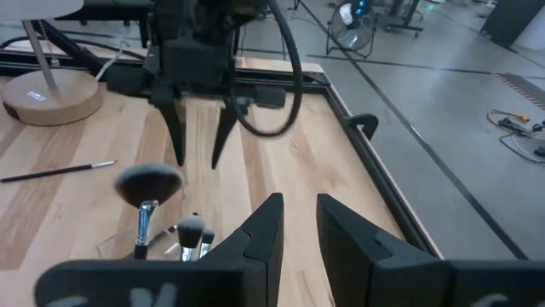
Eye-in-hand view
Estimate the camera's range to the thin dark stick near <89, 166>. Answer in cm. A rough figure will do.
41 cm, roughly.
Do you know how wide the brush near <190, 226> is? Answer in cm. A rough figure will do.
Looks like 2 cm.
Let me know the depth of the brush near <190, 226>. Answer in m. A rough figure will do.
Roughly 0.25 m.
